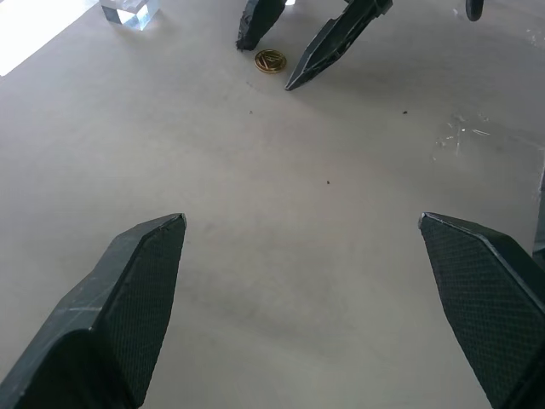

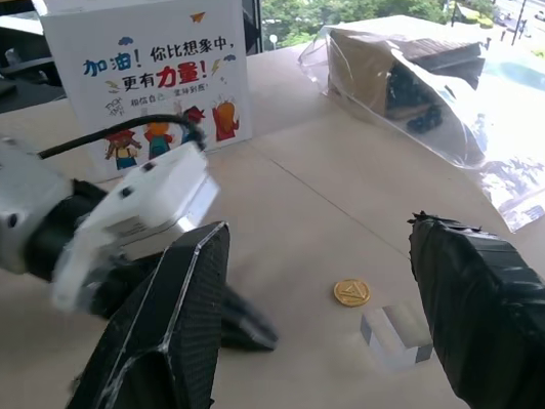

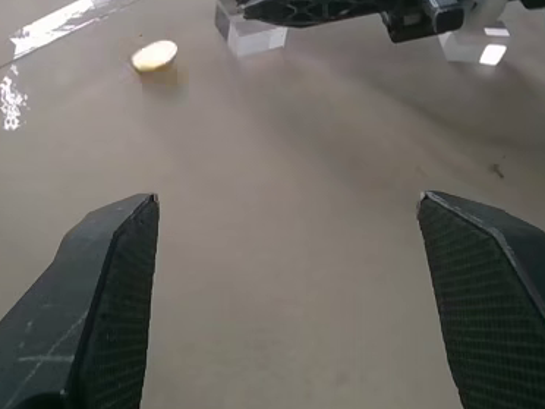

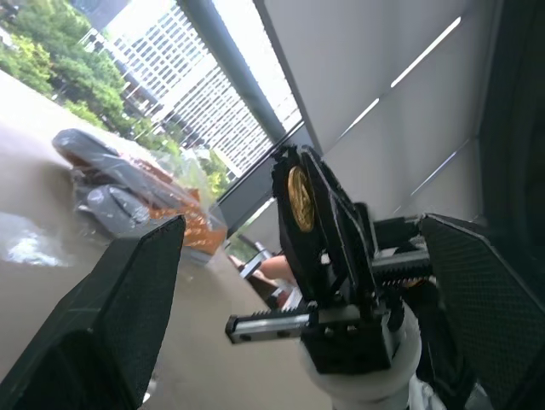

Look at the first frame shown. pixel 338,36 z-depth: 204 millimeters.
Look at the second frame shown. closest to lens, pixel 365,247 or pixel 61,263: Pixel 61,263.
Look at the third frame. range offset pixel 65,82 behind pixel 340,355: 55 millimeters.
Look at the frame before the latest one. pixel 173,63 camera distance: 289 millimeters.
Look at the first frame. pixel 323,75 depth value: 229 millimeters.
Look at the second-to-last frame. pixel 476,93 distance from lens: 310 millimeters.
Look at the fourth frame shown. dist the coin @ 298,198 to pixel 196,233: 455 millimeters.
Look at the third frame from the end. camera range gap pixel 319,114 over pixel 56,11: 167 millimeters.
